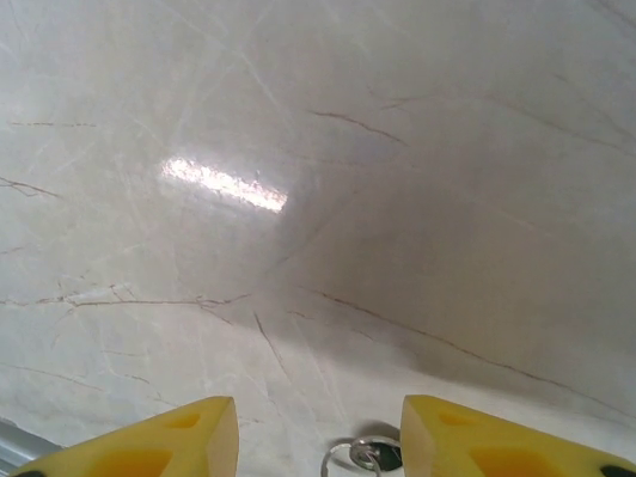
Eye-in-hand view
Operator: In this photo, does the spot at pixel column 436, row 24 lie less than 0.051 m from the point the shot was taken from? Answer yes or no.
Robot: No.
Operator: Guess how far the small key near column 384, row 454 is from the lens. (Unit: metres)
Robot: 0.118 m.
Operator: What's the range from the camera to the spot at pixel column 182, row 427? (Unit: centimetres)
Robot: 7.7 cm.
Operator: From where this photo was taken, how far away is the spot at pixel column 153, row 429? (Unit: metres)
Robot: 0.075 m.
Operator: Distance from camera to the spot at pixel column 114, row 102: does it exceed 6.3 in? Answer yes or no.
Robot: No.
